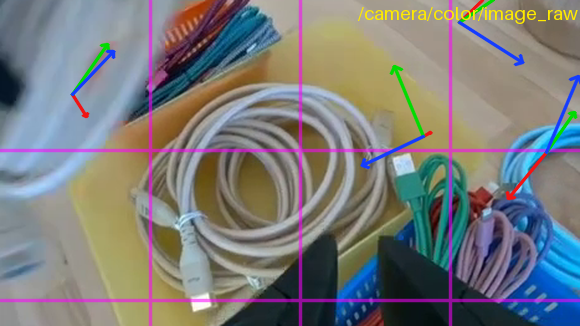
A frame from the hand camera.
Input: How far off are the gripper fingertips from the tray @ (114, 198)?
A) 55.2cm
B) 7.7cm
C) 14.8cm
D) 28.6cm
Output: D) 28.6cm
